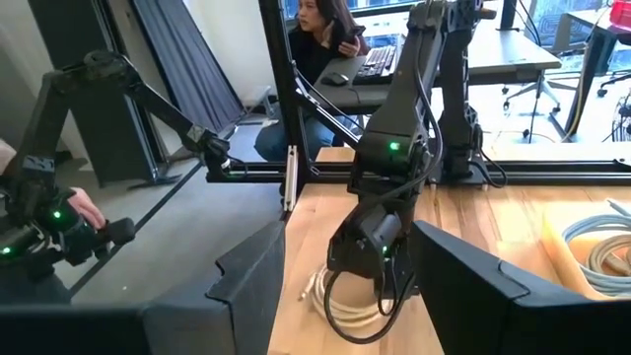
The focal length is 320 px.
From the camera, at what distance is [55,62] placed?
2.54 meters

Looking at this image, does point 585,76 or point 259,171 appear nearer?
point 259,171

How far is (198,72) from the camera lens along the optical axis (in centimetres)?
316.6

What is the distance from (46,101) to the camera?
0.54 m

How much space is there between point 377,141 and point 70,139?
389.9cm

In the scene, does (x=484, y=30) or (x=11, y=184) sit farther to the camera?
(x=484, y=30)

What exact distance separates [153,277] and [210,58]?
2404mm

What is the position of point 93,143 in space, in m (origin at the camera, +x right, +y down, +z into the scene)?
(-2.078, -0.313, 2.861)

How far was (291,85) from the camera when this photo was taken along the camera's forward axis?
684 millimetres

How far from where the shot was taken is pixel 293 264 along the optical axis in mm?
595

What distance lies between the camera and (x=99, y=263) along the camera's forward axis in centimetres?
205.0

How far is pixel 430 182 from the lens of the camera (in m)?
0.73

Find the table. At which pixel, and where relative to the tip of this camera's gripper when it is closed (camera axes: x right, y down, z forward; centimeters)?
(454, 222), offset (24.9, 6.9, 51.7)

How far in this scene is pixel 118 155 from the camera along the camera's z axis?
2880mm

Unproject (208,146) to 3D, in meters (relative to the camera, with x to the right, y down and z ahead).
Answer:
(-0.298, -0.083, 0.834)

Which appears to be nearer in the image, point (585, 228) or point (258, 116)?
point (585, 228)

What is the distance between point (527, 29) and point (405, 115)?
1269 millimetres

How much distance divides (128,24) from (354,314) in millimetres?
2972
